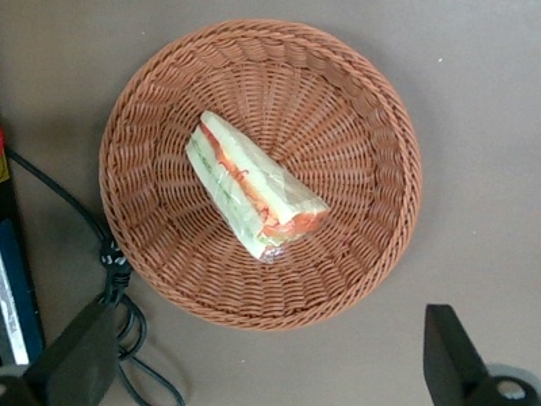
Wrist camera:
What's the minimum gripper opening that fits around the round reddish-brown wicker basket in centimetres?
28.9
